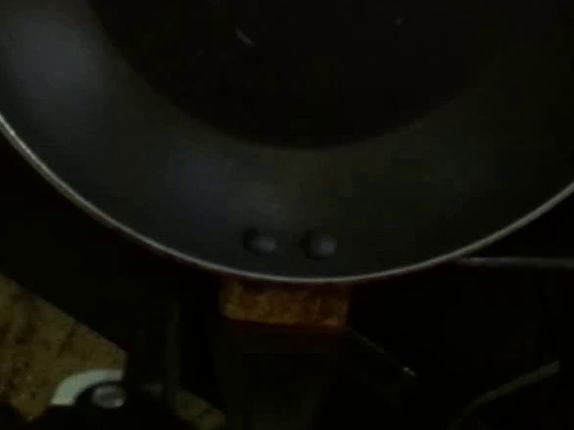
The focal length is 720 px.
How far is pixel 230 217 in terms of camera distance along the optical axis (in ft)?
0.68

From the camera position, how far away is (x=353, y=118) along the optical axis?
22.7cm

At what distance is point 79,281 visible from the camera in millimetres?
294

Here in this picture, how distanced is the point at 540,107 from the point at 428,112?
0.03 m

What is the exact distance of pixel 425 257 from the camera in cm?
20.2

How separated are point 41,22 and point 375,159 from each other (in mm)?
106

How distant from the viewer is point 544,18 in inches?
8.67

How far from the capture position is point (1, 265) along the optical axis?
28.7 centimetres

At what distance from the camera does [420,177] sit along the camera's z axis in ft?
0.73

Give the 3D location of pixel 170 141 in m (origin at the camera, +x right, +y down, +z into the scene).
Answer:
(-0.035, -0.022, 0.213)

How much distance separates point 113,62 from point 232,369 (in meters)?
0.10

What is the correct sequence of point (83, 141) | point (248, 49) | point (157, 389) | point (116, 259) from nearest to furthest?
point (157, 389) < point (83, 141) < point (248, 49) < point (116, 259)

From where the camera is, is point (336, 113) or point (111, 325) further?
point (111, 325)

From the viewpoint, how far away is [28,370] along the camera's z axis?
12.14 inches

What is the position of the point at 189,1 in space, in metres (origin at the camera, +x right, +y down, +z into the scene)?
(-0.028, -0.062, 0.210)

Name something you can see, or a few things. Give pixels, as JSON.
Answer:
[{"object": "handle", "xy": [276, 378]}]

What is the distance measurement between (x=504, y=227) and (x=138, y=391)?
126 mm

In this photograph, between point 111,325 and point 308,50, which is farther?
point 111,325
